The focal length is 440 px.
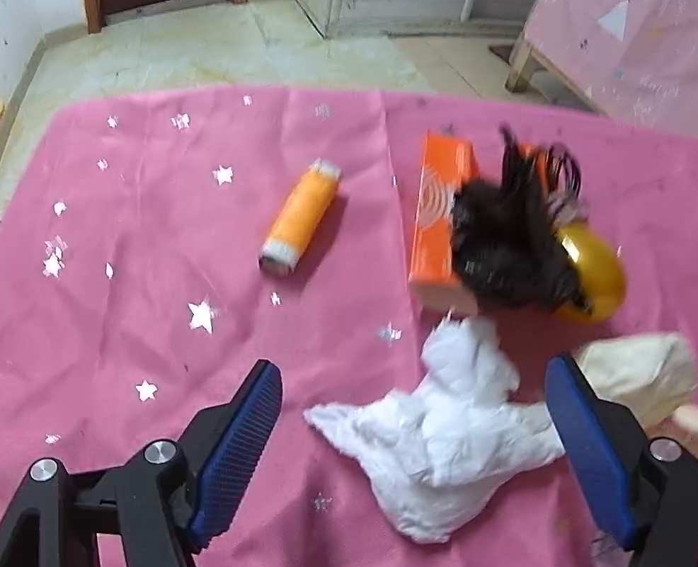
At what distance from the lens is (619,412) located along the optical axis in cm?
8.0

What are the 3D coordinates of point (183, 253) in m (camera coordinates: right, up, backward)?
(-0.073, 0.012, -0.181)

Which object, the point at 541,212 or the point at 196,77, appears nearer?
the point at 541,212

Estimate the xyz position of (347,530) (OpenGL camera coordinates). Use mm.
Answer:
(-3, -81, -127)

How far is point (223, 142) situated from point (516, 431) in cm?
19.7

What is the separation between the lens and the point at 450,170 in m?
0.196

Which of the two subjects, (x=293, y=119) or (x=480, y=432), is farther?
(x=293, y=119)

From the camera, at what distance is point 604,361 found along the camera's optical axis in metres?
0.126

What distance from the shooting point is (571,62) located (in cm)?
128.8

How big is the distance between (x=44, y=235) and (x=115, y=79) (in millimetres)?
1763

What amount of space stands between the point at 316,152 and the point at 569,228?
133mm

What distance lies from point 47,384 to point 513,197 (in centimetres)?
18.5

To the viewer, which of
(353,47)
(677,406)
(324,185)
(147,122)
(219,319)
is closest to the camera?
(677,406)

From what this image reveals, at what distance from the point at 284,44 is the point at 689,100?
1.612m

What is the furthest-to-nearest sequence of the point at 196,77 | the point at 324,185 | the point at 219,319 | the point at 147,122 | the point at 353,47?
the point at 353,47, the point at 196,77, the point at 147,122, the point at 324,185, the point at 219,319

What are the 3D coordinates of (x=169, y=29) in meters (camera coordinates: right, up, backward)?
(-0.934, 1.212, -1.751)

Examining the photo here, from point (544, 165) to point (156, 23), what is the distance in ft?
7.576

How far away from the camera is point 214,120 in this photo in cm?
22.9

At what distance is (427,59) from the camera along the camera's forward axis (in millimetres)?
1744

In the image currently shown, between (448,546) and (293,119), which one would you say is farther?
(293,119)

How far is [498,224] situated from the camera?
0.131m

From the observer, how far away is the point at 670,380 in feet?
0.376

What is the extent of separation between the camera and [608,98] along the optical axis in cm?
120.4
